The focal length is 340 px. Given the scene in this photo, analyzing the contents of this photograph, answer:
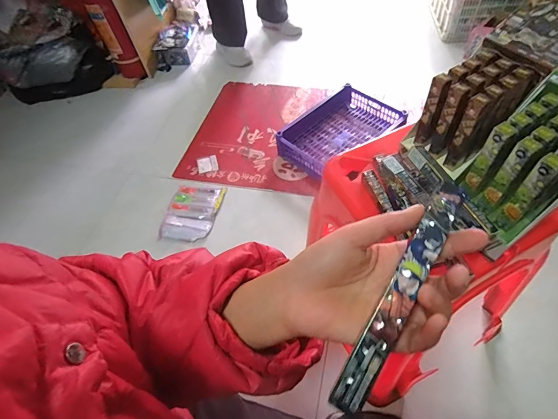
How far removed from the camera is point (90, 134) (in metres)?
1.585

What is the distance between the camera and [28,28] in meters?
1.664

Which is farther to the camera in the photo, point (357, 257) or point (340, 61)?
point (340, 61)

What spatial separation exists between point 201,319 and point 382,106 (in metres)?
1.208

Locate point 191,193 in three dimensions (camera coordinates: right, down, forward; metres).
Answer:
(-0.303, -0.057, 1.216)

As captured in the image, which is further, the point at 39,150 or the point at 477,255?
the point at 39,150

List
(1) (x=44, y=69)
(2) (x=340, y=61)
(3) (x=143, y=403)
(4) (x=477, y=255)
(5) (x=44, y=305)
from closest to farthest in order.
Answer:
(5) (x=44, y=305) → (3) (x=143, y=403) → (4) (x=477, y=255) → (1) (x=44, y=69) → (2) (x=340, y=61)

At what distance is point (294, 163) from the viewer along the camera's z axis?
48.48 inches

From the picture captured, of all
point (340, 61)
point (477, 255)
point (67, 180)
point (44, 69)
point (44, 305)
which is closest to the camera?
point (44, 305)

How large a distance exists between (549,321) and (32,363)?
999 millimetres

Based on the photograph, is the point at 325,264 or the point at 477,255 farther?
the point at 477,255

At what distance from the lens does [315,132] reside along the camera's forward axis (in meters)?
1.293

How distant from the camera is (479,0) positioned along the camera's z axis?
137.6 cm

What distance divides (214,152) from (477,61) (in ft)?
3.422

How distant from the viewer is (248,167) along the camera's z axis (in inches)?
50.22

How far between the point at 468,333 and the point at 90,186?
4.411ft

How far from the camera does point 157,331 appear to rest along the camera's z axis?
0.278 meters

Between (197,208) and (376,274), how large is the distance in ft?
3.219

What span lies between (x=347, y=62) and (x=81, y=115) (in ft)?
4.788

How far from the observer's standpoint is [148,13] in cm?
166.0

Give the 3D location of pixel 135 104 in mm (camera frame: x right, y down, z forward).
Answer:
(-668, -492, 1625)

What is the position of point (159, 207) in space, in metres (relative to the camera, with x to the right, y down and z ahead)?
(-0.457, -0.011, 1.345)

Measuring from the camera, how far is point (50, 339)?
179mm
